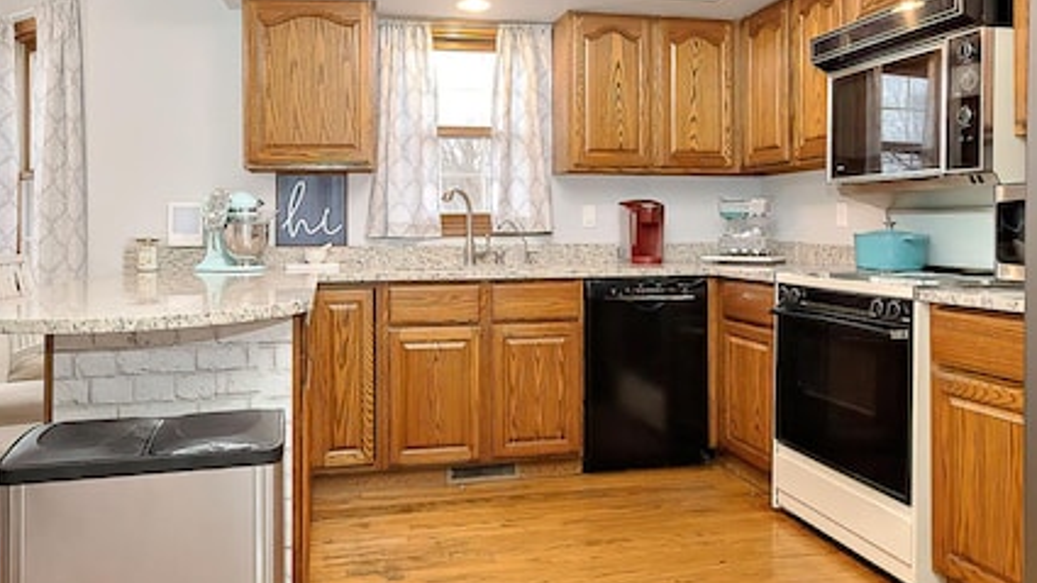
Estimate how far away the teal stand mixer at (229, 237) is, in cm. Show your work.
Edge pixels: (233, 192), (233, 273)
True size ~ 29.4 cm
Apparent size = 273 - 192 = 81 px
Focal length ~ 910 px
Distance from the camera = focal length * true size / apparent size = 910 * 29.4 / 81 = 330.3 cm
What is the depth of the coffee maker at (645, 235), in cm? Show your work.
Edge pixels: (642, 198), (642, 265)
True size ~ 32.4 cm
Apparent size = 265 - 198 = 67 px
Distance from the camera = focal length * true size / apparent size = 910 * 32.4 / 67 = 440.1 cm
